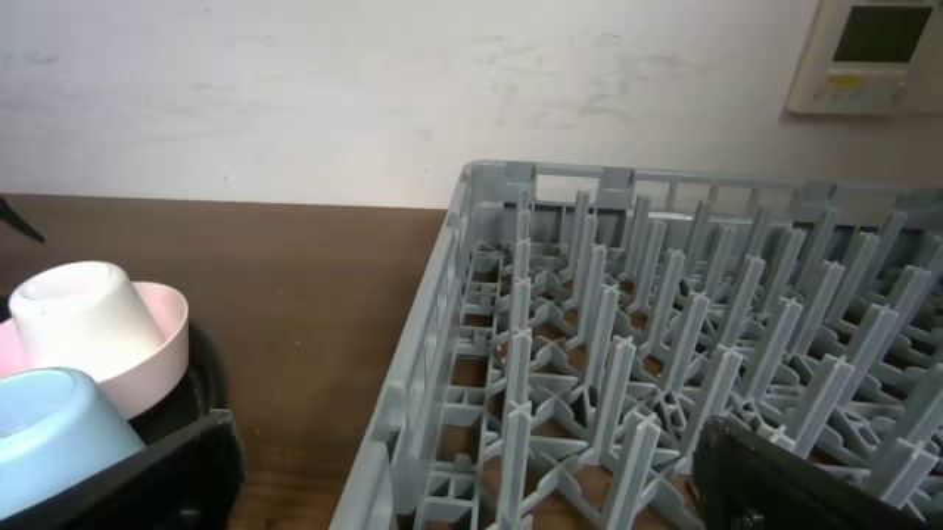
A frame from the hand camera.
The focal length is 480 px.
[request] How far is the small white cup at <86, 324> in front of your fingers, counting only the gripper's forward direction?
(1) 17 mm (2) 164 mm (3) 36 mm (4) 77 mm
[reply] 2
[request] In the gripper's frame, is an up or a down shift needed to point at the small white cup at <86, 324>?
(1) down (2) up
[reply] 1
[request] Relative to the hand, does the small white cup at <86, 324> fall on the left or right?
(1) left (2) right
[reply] 1
